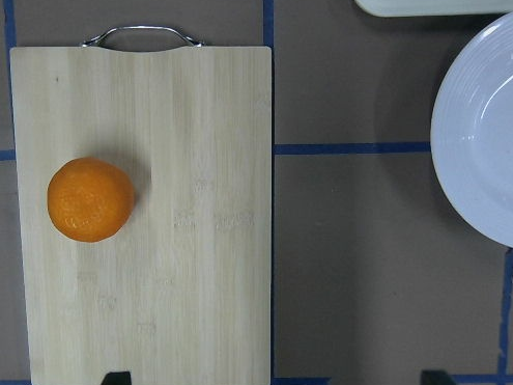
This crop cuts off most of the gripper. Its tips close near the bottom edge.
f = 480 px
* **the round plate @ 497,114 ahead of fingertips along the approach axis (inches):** 12.2
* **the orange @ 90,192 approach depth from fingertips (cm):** 23.9
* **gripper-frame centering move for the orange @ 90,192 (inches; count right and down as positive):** (-5.2, -1.8)
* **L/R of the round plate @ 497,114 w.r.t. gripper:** right
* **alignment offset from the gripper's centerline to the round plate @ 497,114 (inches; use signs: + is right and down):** (9.2, -4.5)
